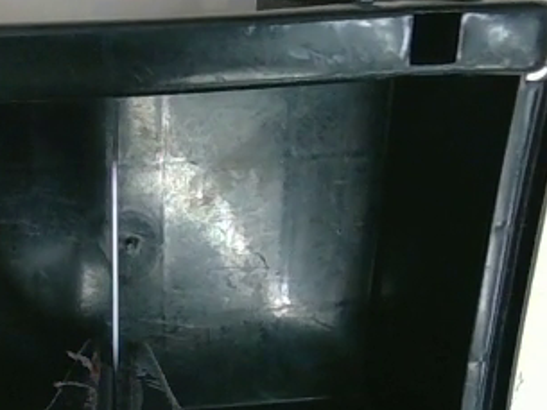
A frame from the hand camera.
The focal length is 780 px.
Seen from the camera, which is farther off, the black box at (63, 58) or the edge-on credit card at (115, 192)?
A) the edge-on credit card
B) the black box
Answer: A
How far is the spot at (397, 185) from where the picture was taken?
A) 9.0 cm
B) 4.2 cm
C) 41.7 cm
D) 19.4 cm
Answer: D
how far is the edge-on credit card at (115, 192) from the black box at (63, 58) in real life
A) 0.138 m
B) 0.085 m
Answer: B
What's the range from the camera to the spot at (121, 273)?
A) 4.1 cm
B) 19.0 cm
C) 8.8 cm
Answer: B
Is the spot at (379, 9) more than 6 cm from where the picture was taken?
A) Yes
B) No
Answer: A
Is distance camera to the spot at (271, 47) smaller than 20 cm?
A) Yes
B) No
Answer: A
